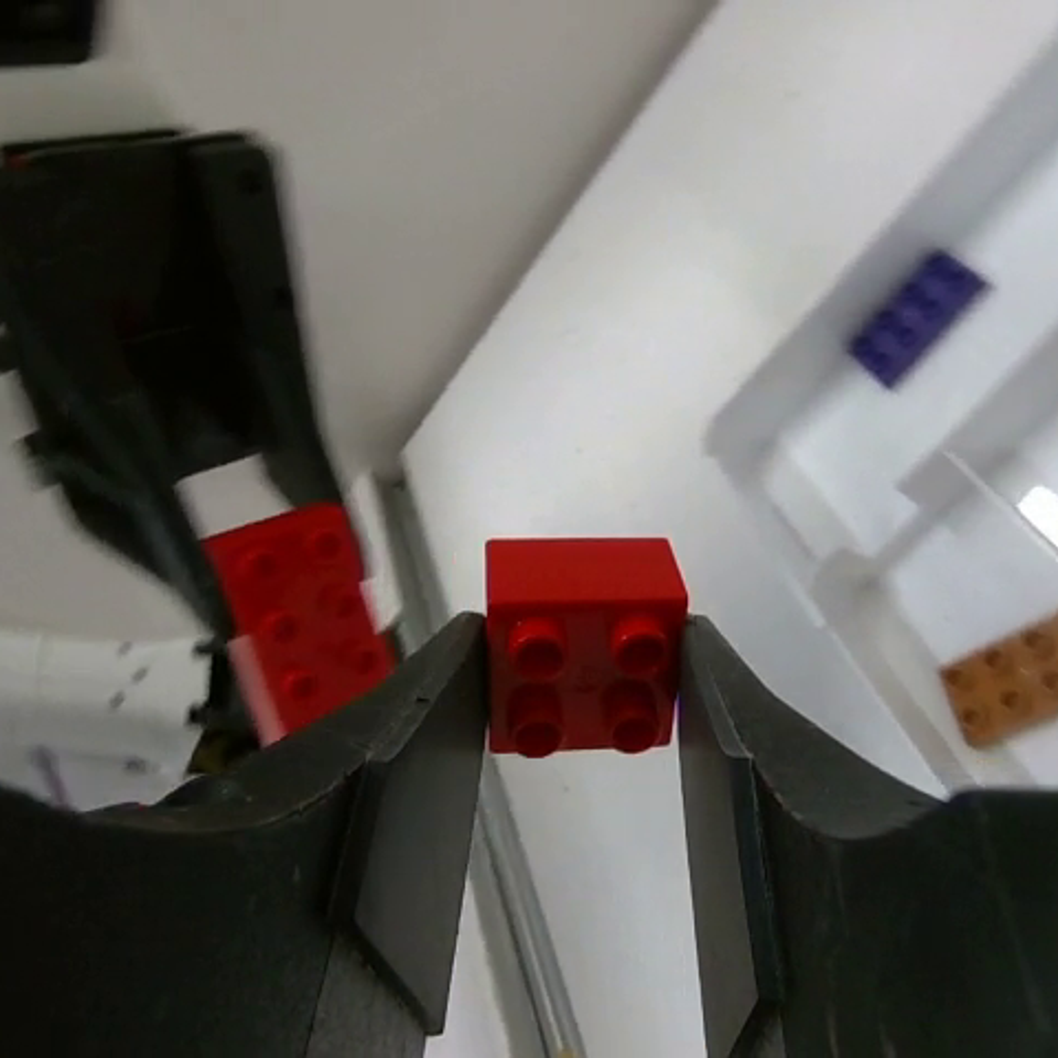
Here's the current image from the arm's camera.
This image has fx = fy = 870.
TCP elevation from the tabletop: 233 mm
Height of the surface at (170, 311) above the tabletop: 286 mm
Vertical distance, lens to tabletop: 327 mm
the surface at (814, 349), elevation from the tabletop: 24 mm
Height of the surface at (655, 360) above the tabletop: 0 mm
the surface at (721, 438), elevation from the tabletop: 34 mm
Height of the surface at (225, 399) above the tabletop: 260 mm
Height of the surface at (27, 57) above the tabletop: 337 mm
